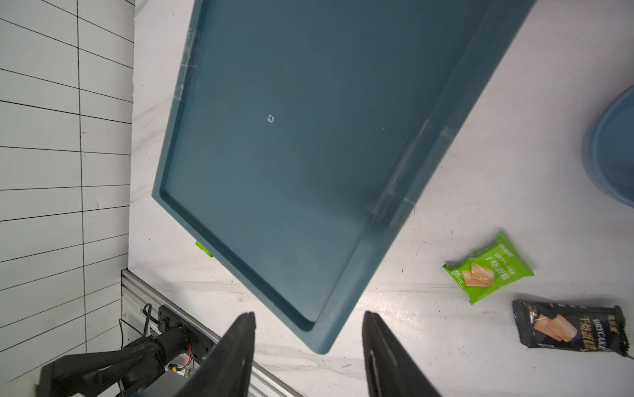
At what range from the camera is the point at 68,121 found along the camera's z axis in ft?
1.659

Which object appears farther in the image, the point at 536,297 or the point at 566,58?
the point at 536,297

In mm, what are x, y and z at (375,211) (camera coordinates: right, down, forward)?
(34, 6, 113)

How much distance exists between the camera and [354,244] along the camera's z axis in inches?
4.68

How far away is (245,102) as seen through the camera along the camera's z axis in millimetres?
146

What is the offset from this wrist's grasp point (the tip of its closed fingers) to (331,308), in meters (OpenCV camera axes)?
(0.012, 0.008, 0.031)

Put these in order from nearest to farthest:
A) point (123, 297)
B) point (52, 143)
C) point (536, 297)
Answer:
1. point (536, 297)
2. point (52, 143)
3. point (123, 297)

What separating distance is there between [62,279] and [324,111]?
0.796m

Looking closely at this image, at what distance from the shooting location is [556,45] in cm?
23.4

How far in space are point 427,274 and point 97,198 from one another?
77.5cm

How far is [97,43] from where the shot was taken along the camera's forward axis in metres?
0.519

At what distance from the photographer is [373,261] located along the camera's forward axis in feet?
0.379

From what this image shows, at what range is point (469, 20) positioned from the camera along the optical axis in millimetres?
91

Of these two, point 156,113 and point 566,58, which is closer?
point 566,58

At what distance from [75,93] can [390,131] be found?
0.725m

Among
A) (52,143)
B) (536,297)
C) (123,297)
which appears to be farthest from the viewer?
(123,297)

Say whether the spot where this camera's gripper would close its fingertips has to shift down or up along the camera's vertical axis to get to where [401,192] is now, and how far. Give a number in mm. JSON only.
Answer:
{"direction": "up", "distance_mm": 53}

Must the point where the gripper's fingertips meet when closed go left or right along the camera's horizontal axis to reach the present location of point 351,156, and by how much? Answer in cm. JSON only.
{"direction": "right", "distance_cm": 2.1}

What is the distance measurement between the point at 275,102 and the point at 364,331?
12.3 centimetres

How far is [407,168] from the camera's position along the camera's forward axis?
10.4 centimetres

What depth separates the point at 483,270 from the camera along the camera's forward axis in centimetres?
26.6

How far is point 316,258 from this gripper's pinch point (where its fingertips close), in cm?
3.9

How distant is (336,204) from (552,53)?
1.003ft

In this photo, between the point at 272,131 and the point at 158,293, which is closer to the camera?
the point at 272,131

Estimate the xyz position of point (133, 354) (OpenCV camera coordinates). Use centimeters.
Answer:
(-32.5, 26.8, 41.0)

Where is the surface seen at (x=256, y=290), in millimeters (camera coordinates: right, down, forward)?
(-35, 57, 148)

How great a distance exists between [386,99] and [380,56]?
20 mm
